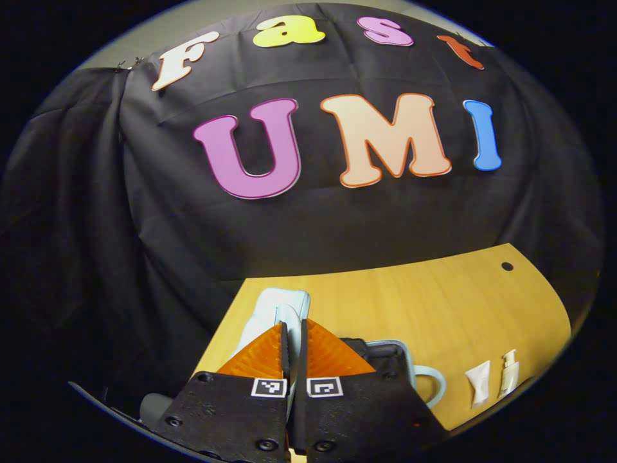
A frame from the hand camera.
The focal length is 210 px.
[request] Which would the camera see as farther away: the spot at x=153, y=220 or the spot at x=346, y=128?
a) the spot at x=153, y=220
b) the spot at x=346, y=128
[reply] a
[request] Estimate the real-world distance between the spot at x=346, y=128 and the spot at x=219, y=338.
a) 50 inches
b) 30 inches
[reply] b
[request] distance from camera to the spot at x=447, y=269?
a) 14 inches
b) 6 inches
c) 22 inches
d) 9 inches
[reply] c
